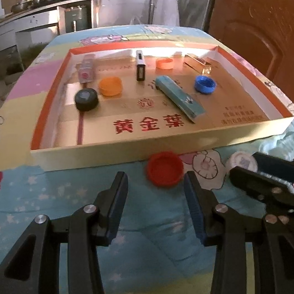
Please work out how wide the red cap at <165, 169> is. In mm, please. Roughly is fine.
33 mm.
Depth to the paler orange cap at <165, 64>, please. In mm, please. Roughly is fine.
260 mm.
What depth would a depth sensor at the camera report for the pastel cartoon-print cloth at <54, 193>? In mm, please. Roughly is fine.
120 mm.
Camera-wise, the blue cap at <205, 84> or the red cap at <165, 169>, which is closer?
The red cap.
